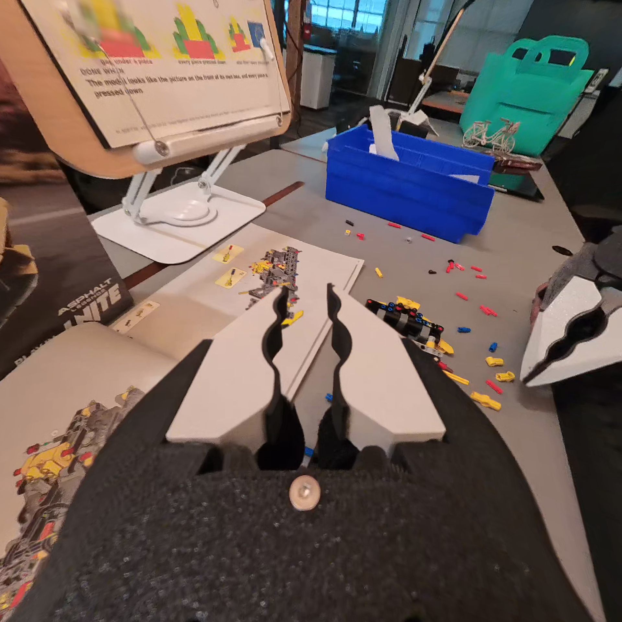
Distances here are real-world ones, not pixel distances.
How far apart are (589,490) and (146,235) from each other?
20.88 inches

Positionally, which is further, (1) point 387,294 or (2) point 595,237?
(2) point 595,237

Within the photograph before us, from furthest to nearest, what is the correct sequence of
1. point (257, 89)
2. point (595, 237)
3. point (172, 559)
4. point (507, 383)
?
1. point (595, 237)
2. point (257, 89)
3. point (507, 383)
4. point (172, 559)

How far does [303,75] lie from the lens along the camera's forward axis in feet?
13.865

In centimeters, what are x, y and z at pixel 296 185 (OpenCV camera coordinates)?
(-3.0, -27.0, 56.0)

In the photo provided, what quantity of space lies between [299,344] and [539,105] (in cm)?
132.3

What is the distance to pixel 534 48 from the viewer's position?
861 millimetres

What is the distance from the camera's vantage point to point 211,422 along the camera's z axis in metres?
0.066

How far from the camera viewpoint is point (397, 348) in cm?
9.0

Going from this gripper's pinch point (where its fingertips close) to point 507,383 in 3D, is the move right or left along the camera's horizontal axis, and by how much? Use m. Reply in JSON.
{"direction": "right", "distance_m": 0.205}

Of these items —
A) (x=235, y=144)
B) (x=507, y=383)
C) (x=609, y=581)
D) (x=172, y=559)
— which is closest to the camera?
(x=172, y=559)

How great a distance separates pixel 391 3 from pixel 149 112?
7480 millimetres

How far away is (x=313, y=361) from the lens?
26.0 centimetres

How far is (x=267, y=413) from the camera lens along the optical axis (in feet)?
0.227

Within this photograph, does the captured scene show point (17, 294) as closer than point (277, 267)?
Yes

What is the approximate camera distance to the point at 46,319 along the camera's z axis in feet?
0.678

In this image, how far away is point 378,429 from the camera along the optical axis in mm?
65

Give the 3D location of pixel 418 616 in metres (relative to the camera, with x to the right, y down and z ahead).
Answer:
(0.015, 0.043, 0.037)

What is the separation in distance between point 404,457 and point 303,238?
1.259ft

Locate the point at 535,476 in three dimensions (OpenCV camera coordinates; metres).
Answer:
(0.182, 0.134, 0.212)

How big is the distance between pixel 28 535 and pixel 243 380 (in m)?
0.191

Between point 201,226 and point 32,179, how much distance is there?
228 mm

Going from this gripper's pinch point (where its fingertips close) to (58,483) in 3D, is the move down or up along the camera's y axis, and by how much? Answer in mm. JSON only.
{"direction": "down", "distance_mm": 123}

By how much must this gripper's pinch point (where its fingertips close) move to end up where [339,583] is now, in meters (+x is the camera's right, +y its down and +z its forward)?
(0.004, 0.056, -0.113)

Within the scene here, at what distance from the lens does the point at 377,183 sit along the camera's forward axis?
457mm

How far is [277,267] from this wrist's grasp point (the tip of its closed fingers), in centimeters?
20.9

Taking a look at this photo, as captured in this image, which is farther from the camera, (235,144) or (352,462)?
(235,144)
